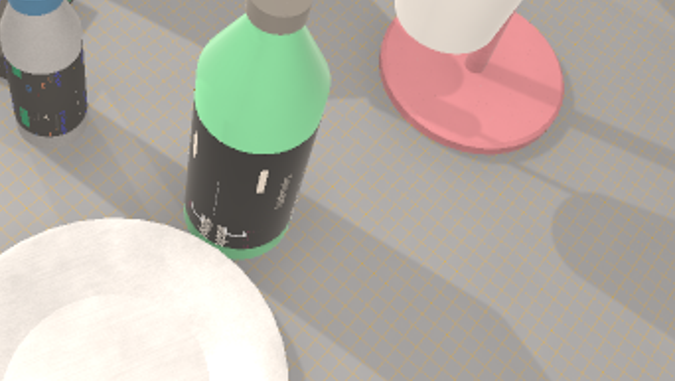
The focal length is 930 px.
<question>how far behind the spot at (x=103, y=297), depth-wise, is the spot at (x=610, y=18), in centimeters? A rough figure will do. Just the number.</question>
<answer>18</answer>
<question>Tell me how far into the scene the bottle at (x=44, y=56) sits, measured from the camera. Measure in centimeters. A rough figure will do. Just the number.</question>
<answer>51</answer>
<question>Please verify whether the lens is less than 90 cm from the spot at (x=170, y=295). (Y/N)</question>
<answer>Y.</answer>
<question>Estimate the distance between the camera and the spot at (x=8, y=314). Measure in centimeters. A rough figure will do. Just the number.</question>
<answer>53</answer>
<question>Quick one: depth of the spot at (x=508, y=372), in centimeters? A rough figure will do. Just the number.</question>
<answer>58</answer>
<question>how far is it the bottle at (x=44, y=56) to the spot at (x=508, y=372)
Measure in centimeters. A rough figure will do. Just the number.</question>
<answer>33</answer>
